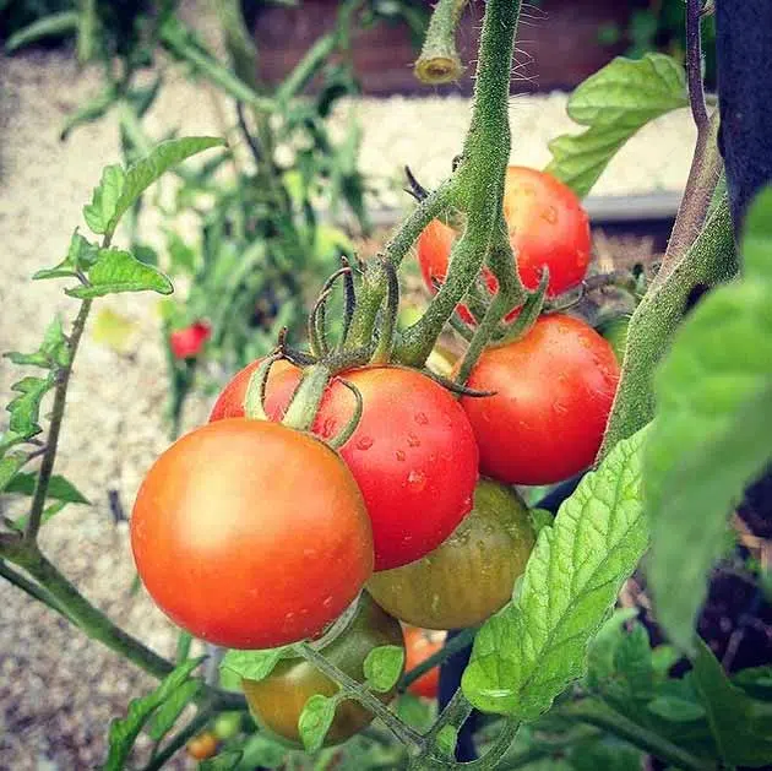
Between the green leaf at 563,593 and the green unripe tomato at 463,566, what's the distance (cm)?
3.7 cm

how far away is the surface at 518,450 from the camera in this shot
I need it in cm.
29.0 cm

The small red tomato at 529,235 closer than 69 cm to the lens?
Yep

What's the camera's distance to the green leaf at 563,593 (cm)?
26.0 cm

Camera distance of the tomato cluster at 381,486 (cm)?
25.5 cm

